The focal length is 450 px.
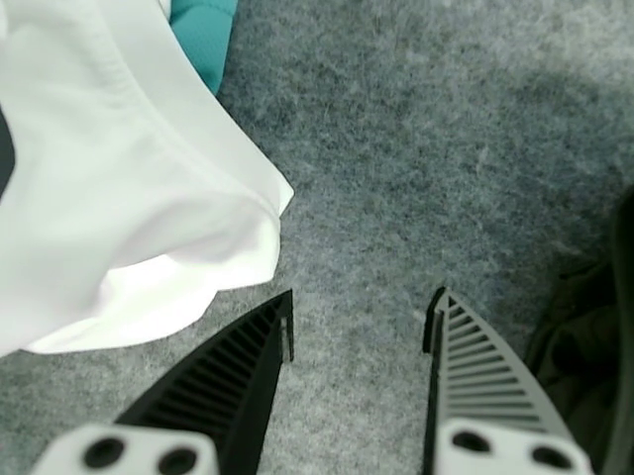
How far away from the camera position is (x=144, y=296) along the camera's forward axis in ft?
0.408

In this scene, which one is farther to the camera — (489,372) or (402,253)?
(402,253)

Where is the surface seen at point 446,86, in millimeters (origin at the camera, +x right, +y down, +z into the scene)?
(43, -46, 141)

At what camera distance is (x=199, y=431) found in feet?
0.268

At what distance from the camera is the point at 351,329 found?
0.165 m

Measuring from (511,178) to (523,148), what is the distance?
0.010 meters

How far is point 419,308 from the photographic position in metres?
0.164

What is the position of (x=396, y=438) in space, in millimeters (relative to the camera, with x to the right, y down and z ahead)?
(35, 82, 180)

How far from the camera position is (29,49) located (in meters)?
0.102

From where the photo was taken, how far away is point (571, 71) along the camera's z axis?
139 millimetres

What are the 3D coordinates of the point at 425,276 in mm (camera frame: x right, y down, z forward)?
(41, 16, 160)

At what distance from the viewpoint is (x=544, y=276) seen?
16.1 centimetres

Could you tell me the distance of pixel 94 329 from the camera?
0.416ft

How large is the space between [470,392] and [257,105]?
0.102 meters

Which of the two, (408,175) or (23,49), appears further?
(408,175)

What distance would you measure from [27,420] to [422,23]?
0.656 feet

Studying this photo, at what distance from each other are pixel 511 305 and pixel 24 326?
152 mm

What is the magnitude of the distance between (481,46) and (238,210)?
0.293 ft

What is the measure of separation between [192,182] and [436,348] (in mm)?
70

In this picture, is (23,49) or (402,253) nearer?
(23,49)

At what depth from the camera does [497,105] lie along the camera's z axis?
0.469 ft
